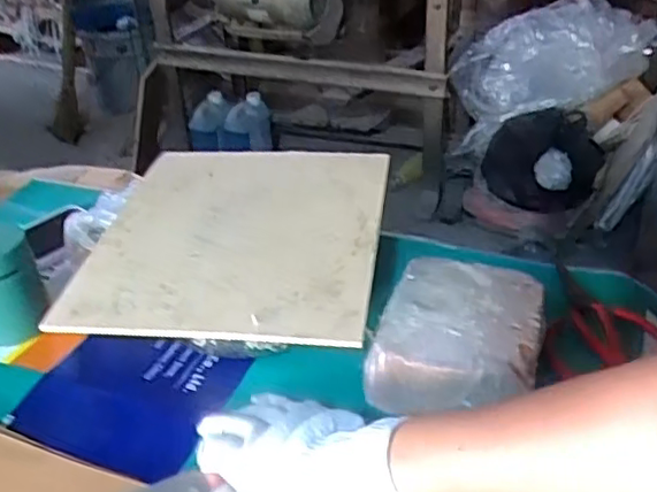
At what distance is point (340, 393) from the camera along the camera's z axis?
21.52 inches

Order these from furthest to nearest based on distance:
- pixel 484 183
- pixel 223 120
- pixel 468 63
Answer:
pixel 223 120, pixel 468 63, pixel 484 183

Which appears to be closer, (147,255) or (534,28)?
(147,255)

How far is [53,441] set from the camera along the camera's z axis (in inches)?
20.57

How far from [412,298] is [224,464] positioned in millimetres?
191

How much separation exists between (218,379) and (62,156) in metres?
2.206

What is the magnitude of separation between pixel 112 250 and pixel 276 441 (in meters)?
0.247

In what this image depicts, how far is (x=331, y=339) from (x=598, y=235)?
143.5 centimetres

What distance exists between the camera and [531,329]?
524 mm

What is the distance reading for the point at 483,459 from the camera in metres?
0.364

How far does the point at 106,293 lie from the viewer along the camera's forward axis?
54.8 cm

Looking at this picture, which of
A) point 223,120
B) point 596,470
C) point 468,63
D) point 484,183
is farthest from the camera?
point 223,120

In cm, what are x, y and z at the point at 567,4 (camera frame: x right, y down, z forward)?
(69.2, -70.1, 204.0)

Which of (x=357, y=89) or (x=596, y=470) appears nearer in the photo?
(x=596, y=470)

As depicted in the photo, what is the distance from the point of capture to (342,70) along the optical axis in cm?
213.1

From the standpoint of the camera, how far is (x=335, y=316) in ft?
1.655

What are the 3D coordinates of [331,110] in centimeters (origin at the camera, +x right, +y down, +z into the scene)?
(1.2, -46.0, 240.1)

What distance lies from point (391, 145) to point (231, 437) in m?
2.219

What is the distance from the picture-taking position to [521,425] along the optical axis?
0.368 m

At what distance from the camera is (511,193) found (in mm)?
1878

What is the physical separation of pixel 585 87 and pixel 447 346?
1666 millimetres

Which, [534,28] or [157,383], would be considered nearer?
[157,383]

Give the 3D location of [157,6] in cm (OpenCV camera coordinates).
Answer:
(-57.1, -79.9, 234.8)
